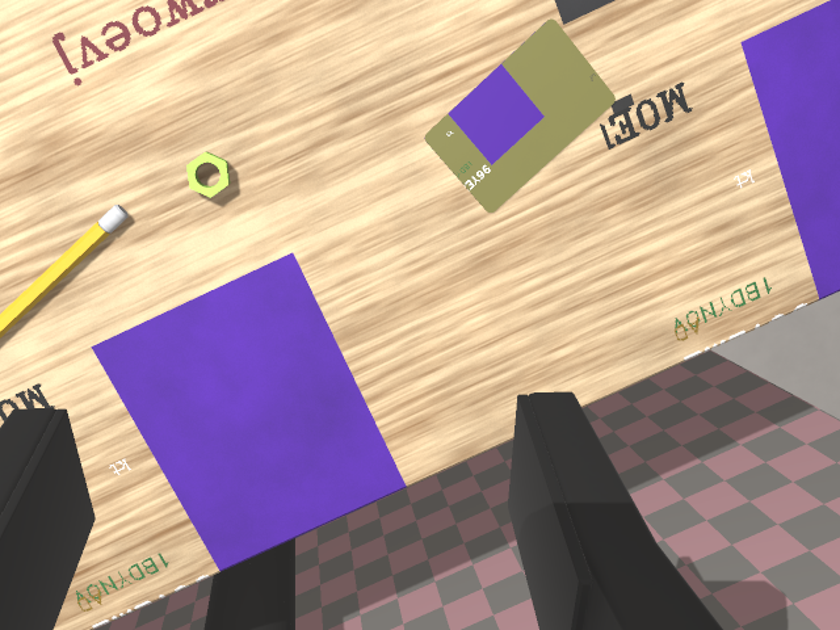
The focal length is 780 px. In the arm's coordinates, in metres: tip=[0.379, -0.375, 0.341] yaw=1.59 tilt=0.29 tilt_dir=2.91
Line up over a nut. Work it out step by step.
Nut: at (194, 173)
Spot straight below the gripper: (293, 222)
Gap right in the picture: about -0.046 m
Gap up in the picture: about 0.028 m
Picture right, in the arm's axes = (cos(yaw), sin(yaw)) = (cos(1.59), sin(1.59)) = (-0.019, 1.000)
Picture up, in the arm's axes = (-sin(yaw), cos(yaw)) = (-1.000, -0.019)
Move = gap right * picture right + gap up * picture up = -0.046 * (-0.019, 1.000) + 0.028 * (-1.000, -0.019) = (-0.027, -0.047) m
Goal = tip + move = (0.379, -0.375) + (-0.027, -0.047) = (0.352, -0.422) m
Length of the move = sqrt((-0.027)^2 + (-0.047)^2) = 0.054 m
Lined up to begin with (within 0.02 m)? 0.054 >= 0.02, so no
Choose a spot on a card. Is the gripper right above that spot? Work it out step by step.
Card: at (520, 116)
Spot straight below the gripper: (293, 222)
Gap right in the picture: about 0.118 m
Gap up in the picture: about 0.050 m
Picture right, in the arm's axes = (cos(yaw), sin(yaw)) = (cos(1.59), sin(1.59)) = (-0.019, 1.000)
Picture up, in the arm's axes = (-sin(yaw), cos(yaw)) = (-1.000, -0.019)
Move = gap right * picture right + gap up * picture up = 0.118 * (-0.019, 1.000) + 0.050 * (-1.000, -0.019) = (-0.052, 0.117) m
Goal = tip + move = (0.379, -0.375) + (-0.052, 0.117) = (0.327, -0.258) m
Length of the move = sqrt((-0.052)^2 + 0.117^2) = 0.128 m
Lined up (within 0.02 m)? 0.128 >= 0.02, so no
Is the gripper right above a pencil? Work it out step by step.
Pencil: at (34, 293)
Spot straight below the gripper: (293, 222)
Gap right in the picture: about -0.132 m
Gap up in the picture: about -0.028 m
Picture right, in the arm's axes = (cos(yaw), sin(yaw)) = (cos(1.59), sin(1.59)) = (-0.019, 1.000)
Picture up, in the arm's axes = (-sin(yaw), cos(yaw)) = (-1.000, -0.019)
Move = gap right * picture right + gap up * picture up = -0.132 * (-0.019, 1.000) + (-0.028) * (-1.000, -0.019) = (0.031, -0.131) m
Goal = tip + move = (0.379, -0.375) + (0.031, -0.131) = (0.410, -0.506) m
Length of the move = sqrt(0.031^2 + (-0.131)^2) = 0.135 m
Lined up (within 0.02 m)? 0.135 >= 0.02, so no
